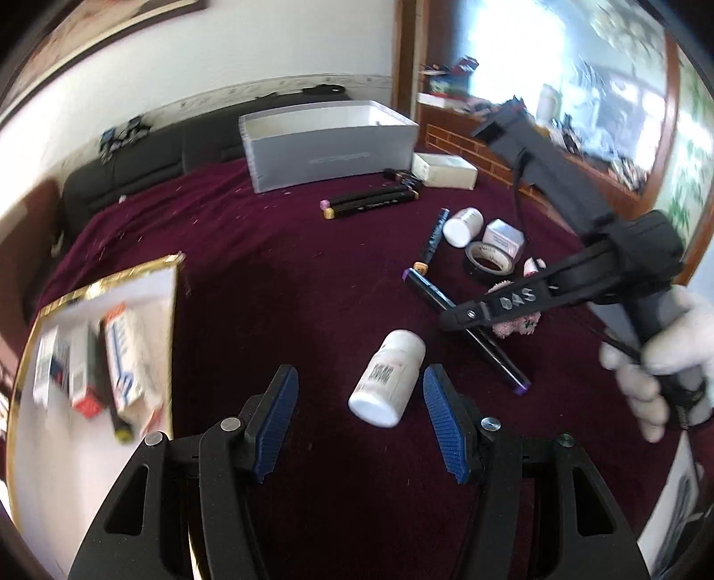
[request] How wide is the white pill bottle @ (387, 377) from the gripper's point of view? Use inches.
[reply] Roughly 1.2 inches.
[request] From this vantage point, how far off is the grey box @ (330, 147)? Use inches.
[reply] It's roughly 14.7 inches from the lens.
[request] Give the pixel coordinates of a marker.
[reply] (500, 357)
